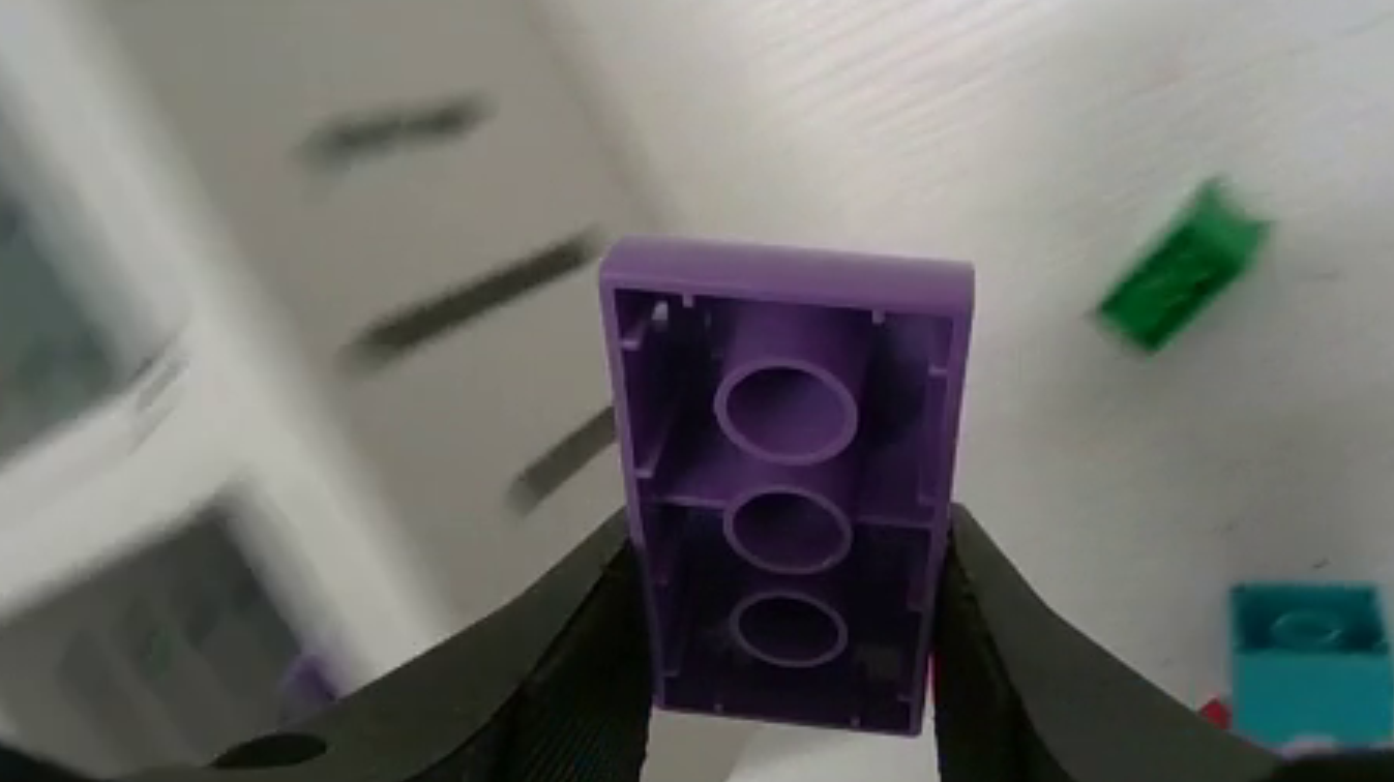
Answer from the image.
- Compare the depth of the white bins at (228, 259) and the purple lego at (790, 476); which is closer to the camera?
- Should be the purple lego.
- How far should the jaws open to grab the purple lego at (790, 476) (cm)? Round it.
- About 3 cm, judging by the image.
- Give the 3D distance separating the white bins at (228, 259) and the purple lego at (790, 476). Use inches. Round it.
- Looks like 4 in.
